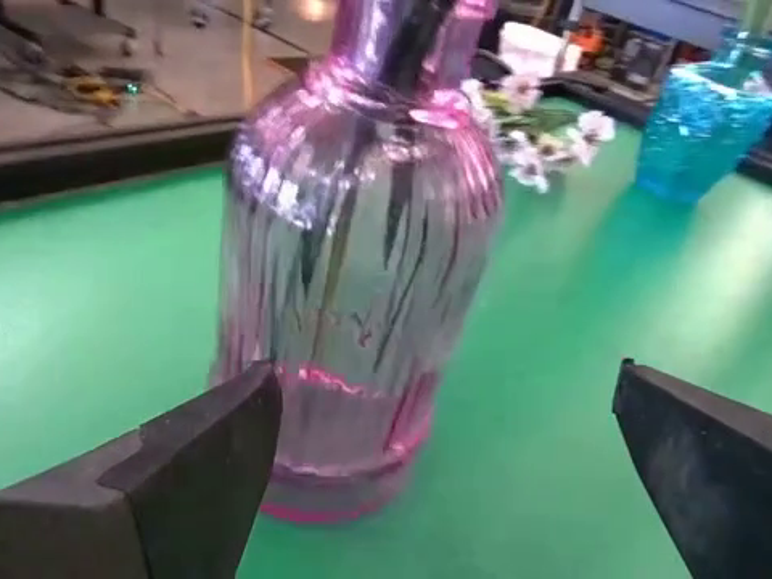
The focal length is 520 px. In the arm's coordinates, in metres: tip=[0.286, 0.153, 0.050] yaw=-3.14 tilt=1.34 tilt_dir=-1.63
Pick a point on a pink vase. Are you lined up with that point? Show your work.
Pink vase: at (354, 256)
Going straight down, the gripper lands at: (392, 536)
Offset right in the picture: about -0.026 m
Offset up in the picture: about 0.013 m
Picture right, in the arm's axes = (cos(yaw), sin(yaw)) = (cos(-3.14), sin(-3.14)) = (-1.000, -0.002)
Picture up, in the arm's axes = (-sin(yaw), cos(yaw)) = (0.002, -1.000)
Move = offset right * picture right + offset up * picture up = -0.026 * (-1.000, -0.002) + 0.013 * (0.002, -1.000) = (0.026, -0.013) m
Goal = tip + move = (0.286, 0.153) + (0.026, -0.013) = (0.312, 0.140) m
Distance to move = sqrt(0.026^2 + (-0.013)^2) = 0.029 m
Lined up (within 0.02 m)? 0.029 >= 0.02, so no
